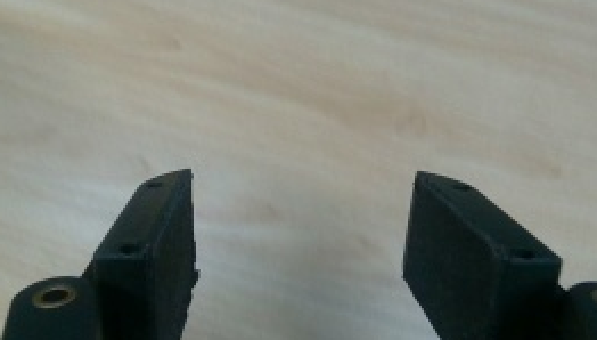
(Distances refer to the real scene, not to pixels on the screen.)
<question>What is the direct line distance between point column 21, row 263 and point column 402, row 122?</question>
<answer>15.1 cm.</answer>
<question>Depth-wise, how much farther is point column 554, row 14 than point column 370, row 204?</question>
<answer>6.8 cm.</answer>
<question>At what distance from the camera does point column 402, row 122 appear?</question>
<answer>20.5 cm.</answer>
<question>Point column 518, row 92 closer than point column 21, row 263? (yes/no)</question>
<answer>No.</answer>
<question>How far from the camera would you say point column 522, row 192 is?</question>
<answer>19.3 cm.</answer>
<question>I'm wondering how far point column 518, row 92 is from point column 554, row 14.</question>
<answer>5.9 cm.</answer>
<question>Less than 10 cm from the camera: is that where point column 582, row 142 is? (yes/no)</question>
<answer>No.</answer>
